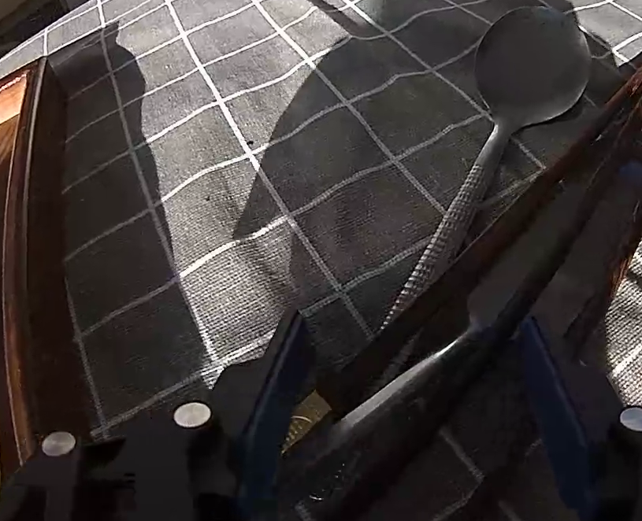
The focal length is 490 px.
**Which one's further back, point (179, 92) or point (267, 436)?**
point (179, 92)

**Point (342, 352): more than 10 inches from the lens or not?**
No

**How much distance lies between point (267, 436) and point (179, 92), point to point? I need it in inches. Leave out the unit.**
6.2

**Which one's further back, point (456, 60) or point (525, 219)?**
point (456, 60)

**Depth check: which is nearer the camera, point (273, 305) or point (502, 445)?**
point (502, 445)

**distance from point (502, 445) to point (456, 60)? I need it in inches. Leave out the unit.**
5.7

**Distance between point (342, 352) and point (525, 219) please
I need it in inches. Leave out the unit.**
2.6

